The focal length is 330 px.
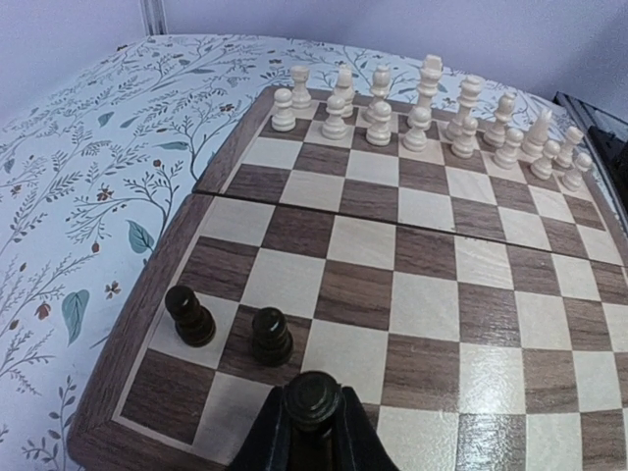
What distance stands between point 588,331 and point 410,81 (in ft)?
1.030

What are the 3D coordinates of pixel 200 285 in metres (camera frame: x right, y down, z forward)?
(-0.047, 0.023, 0.137)

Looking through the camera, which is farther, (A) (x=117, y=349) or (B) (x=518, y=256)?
(B) (x=518, y=256)

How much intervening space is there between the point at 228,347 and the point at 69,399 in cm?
9.3

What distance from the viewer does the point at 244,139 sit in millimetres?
209

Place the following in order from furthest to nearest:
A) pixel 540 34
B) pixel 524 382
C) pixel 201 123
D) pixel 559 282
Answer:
pixel 540 34 > pixel 201 123 > pixel 559 282 > pixel 524 382

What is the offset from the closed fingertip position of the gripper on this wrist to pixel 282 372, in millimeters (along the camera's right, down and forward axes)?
(-11, 0, 21)

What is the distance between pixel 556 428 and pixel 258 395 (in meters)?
0.121

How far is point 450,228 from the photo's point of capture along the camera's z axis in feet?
0.532

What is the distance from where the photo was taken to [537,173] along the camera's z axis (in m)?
0.196

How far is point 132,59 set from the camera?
1.339 feet

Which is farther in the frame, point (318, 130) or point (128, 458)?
point (318, 130)

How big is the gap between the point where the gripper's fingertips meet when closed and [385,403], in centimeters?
3.1

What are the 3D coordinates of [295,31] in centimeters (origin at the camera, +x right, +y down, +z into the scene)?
(-2.5, -32.1, 47.6)

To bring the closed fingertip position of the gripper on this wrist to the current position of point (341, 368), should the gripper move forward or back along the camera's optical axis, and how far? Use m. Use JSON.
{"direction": "forward", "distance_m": 0.022}

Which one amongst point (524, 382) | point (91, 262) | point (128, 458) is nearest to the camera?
point (128, 458)

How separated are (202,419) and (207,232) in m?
0.087

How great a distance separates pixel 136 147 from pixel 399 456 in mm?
277

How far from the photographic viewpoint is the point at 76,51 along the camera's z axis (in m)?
0.400

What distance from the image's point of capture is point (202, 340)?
0.117 m

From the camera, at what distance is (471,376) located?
0.368 ft

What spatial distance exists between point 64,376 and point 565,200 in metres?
0.317

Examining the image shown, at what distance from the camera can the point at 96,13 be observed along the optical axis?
15.89 inches

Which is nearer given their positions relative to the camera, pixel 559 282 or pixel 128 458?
pixel 128 458

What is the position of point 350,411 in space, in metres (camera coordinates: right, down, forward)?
(0.010, 0.046, 0.076)

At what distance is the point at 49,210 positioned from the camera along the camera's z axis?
0.200 metres

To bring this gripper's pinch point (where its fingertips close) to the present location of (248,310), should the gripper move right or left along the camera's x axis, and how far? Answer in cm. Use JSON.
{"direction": "left", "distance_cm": 2.5}
